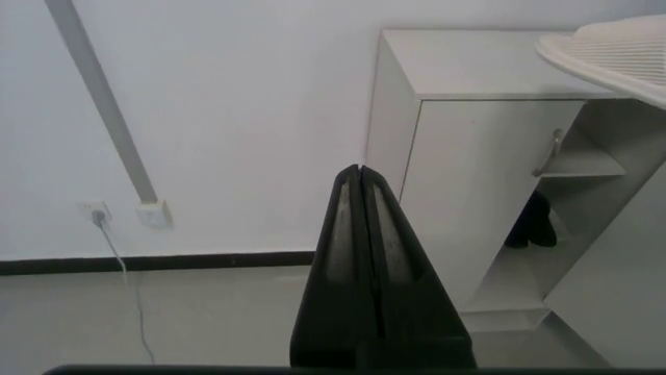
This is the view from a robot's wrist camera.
Please tell me the depth of point [229, 175] as seen from the camera. I need it in centimeters. Answer in JSON.
Answer:
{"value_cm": 94.8}
Out of the shelf at [589, 165] and the small handle at [555, 151], which is closer in? Answer in JSON.
Answer:
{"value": "small handle"}
distance from camera to point [311, 67], in centimeters? Answer in JSON.
Answer:
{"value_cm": 75.6}
Not the pixel distance, the real one: how far is the shelf at [589, 165] from the small handle at [555, 151], in centimeters? Answer in JSON.
Answer:
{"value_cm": 28.6}
depth from camera for point [131, 114]
I need it in centimeters. Answer in JSON.
Answer:
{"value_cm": 79.8}
dist point [114, 323] to point [229, 175], in centimeters? Answer in JSON.
Answer:
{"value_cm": 63.6}
Going by depth from the camera, is point [114, 323] the nearer one relative to point [541, 152]? Answer in JSON.
Answer:
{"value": false}
Camera-to-point [81, 343] range, in centimeters? Answer in JSON.
Answer:
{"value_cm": 103.4}
